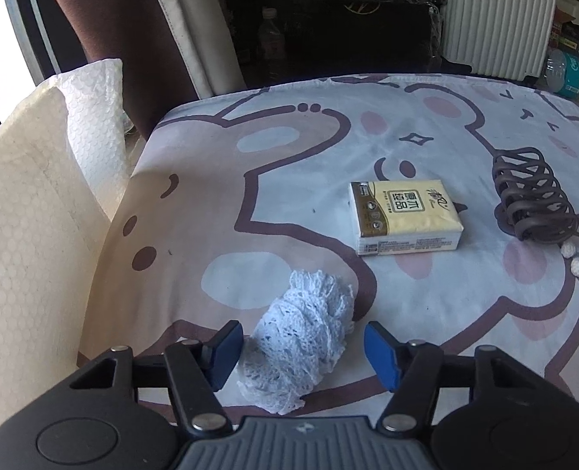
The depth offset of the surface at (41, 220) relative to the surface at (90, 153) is -3 in.
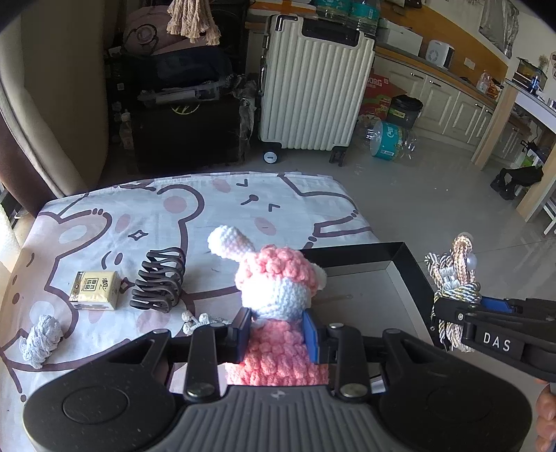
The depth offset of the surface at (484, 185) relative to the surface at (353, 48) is 24 in.
